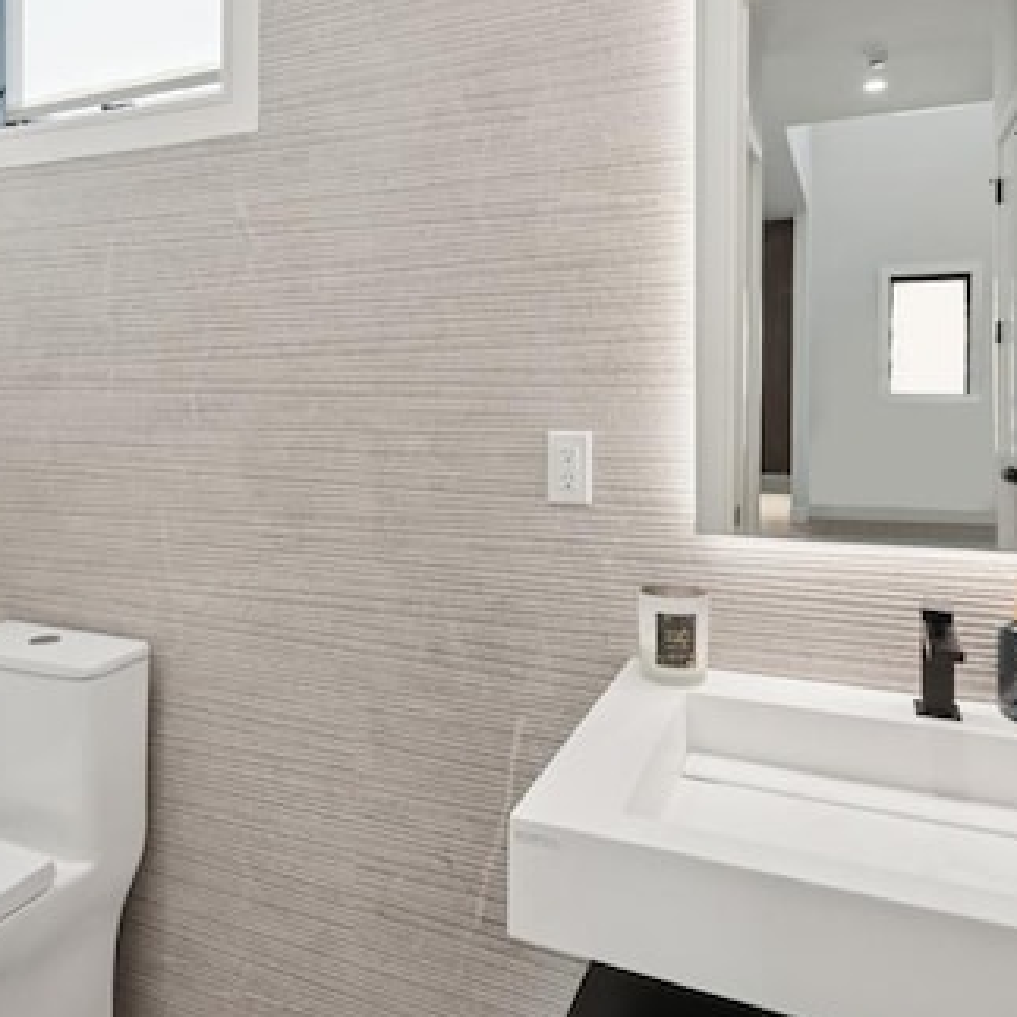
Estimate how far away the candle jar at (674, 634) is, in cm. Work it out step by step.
Endpoints: (674, 586), (674, 682)
Real size ≈ 13.0 cm
Apparent size = 682 - 586 = 96 px
Focal length ≈ 950 px
Depth = focal length * real size / apparent size = 950 * 13.0 / 96 = 128.6 cm
